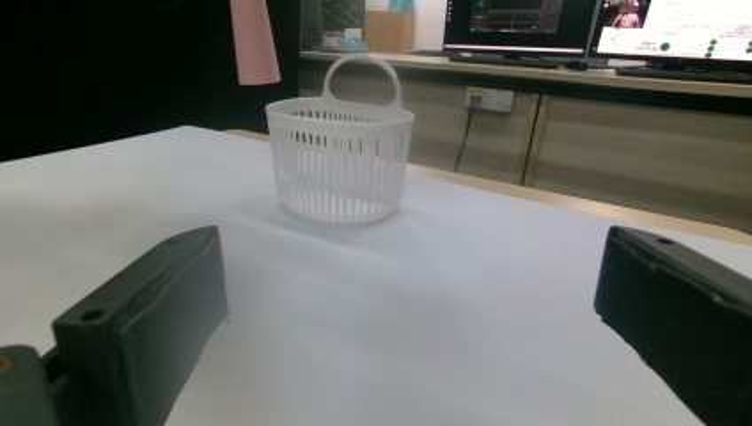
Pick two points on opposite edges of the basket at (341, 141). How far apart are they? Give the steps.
True size ≈ 12.5 cm
Edge pixels: (273, 149), (410, 132)
Size in pixels = √((410 − 273)² + (149 − 132)²) = 138 px
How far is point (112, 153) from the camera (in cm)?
51.9
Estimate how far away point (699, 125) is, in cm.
119.8
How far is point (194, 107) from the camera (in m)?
1.22
